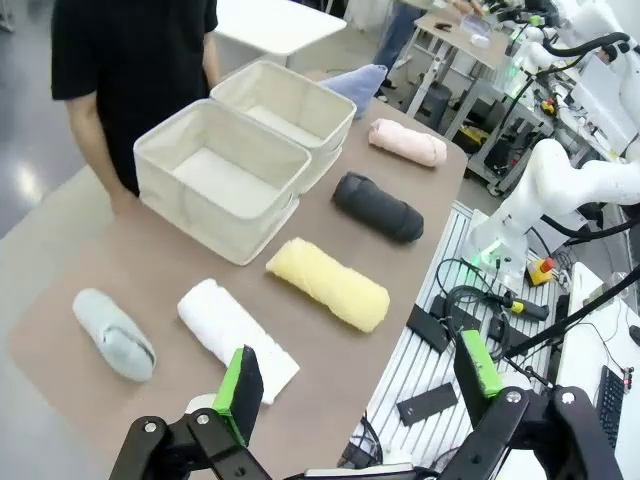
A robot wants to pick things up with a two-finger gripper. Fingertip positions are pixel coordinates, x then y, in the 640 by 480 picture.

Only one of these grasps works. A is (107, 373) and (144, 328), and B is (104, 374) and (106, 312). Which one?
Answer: B

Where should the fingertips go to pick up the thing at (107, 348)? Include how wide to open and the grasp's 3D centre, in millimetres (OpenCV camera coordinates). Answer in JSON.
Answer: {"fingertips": [[98, 358], [126, 323]], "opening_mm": 57, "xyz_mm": [-243, 115, 371]}

